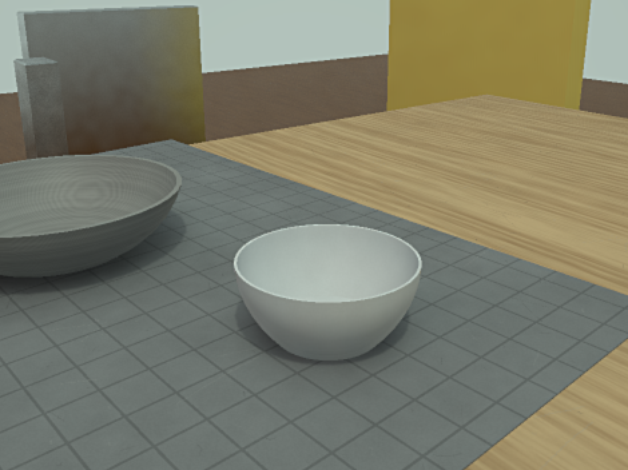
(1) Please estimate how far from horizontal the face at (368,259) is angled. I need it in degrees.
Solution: 70
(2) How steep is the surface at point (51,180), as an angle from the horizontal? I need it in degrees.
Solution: 57
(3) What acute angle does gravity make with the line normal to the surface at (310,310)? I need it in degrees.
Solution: 84
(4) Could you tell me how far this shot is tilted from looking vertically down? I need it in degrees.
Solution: 68
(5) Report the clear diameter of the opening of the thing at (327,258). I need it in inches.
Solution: 3
